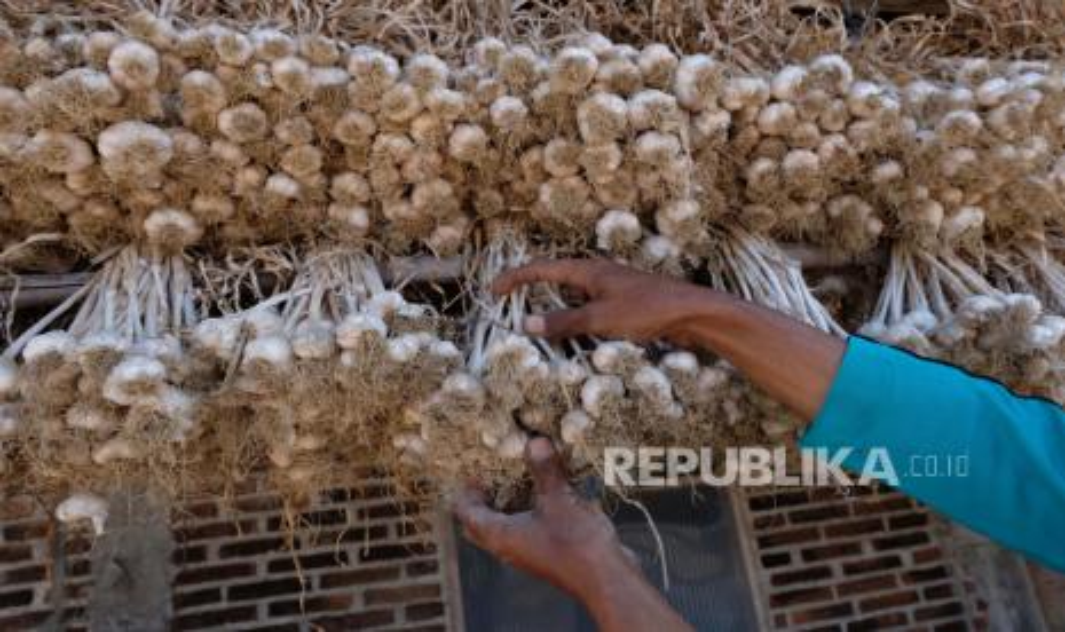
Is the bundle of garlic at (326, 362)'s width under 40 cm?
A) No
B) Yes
B
